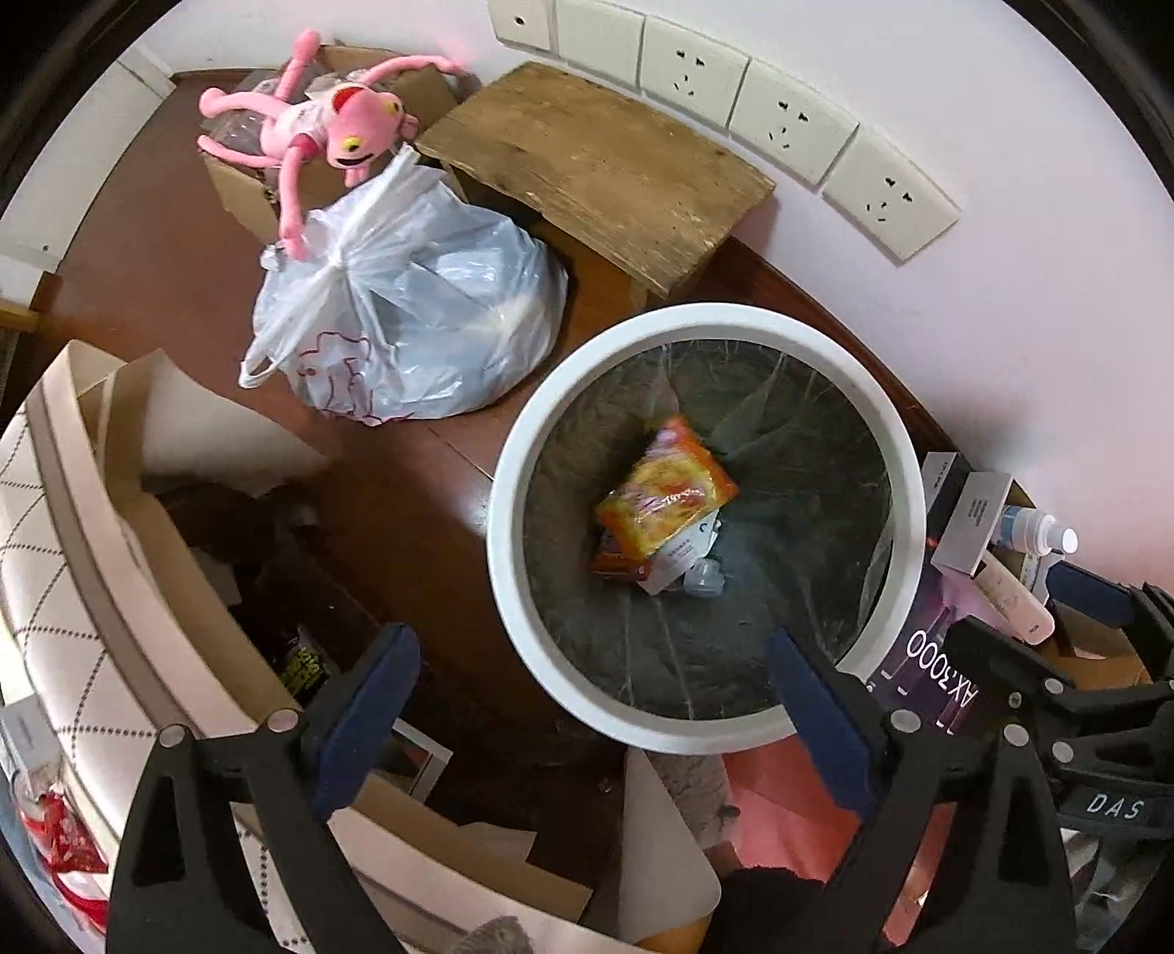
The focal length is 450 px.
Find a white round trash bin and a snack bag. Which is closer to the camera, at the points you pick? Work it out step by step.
White round trash bin: at (703, 332), depth ≈ 22.3 cm
Snack bag: at (674, 485), depth ≈ 38.0 cm
Comparison: 22.3 < 38.0
Closer: white round trash bin
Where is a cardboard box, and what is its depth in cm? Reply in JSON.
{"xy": [323, 187], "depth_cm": 32.6}
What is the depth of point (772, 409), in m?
0.298
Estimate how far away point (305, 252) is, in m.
0.336
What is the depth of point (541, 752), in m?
0.459
